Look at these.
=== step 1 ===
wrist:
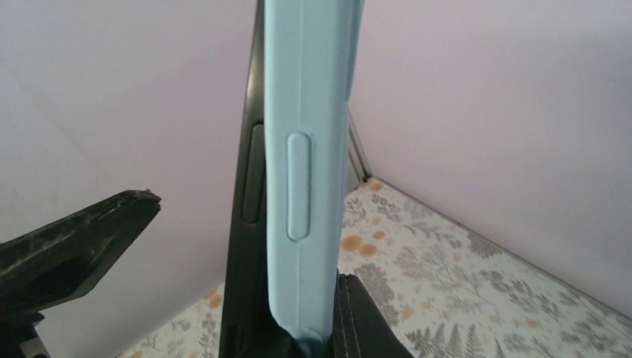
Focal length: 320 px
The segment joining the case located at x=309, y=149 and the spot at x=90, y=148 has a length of 23.2 inches.
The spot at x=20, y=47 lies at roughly 16.9 inches from the camera.
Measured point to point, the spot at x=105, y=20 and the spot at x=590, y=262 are 27.9 inches apart.
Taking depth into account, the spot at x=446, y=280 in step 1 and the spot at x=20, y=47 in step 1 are 26.8 inches apart.
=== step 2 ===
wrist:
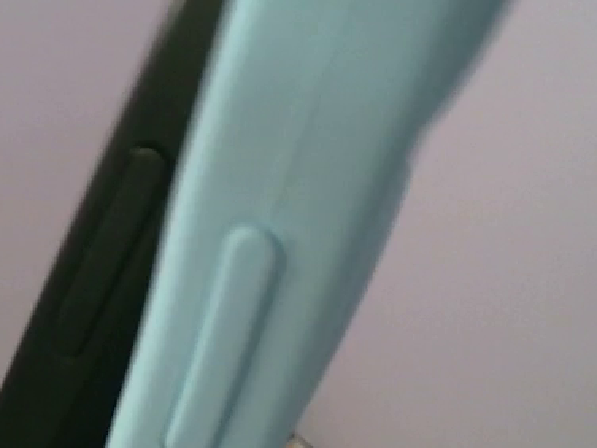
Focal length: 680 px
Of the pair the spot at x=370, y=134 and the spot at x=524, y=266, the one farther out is the spot at x=524, y=266.
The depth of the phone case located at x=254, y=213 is 1.8 inches.
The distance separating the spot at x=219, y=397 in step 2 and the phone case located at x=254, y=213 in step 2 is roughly 0.6 inches.
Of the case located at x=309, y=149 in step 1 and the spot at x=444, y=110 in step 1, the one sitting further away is the spot at x=444, y=110 in step 1.
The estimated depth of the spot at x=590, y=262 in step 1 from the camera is 14.4 inches.
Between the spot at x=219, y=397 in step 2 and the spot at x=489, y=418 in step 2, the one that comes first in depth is the spot at x=219, y=397 in step 2.
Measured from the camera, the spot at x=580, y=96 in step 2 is 15.3 inches away.
